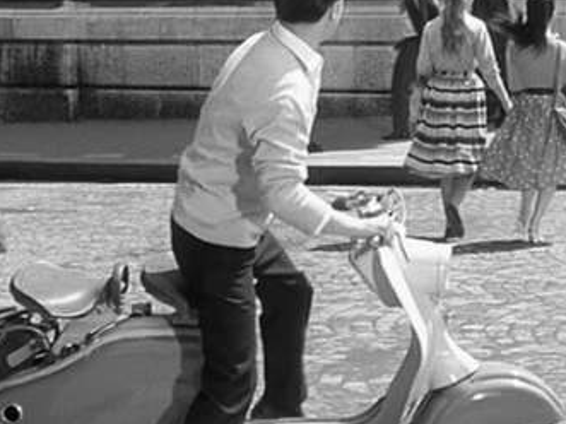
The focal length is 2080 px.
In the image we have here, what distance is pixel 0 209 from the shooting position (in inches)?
566

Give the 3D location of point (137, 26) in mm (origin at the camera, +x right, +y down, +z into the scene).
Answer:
(-1518, -1938, 21745)

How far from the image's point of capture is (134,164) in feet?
55.7

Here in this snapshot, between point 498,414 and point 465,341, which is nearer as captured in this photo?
point 498,414

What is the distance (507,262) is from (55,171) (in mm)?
6908

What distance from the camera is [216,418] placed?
5.10m

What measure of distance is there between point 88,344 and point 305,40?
3.23ft

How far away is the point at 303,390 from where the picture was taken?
5765 mm

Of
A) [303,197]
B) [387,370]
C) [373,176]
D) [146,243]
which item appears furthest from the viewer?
[373,176]

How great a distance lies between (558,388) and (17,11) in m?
15.6

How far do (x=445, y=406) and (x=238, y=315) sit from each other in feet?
2.18

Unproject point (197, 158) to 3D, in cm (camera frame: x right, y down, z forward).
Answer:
(-21, -13, 514)

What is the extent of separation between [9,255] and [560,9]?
9.78 meters

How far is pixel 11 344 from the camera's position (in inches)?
218

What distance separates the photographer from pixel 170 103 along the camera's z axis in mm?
21633

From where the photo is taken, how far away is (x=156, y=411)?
5313 millimetres

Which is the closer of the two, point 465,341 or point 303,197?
point 303,197

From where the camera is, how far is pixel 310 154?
17259 mm

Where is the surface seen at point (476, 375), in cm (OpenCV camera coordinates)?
(51, 43, 548)

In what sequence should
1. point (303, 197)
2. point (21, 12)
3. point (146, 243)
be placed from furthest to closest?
point (21, 12) > point (146, 243) > point (303, 197)

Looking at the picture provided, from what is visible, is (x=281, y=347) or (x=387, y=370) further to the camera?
(x=387, y=370)

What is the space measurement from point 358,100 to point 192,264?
1578cm

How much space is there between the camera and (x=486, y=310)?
9.42 m
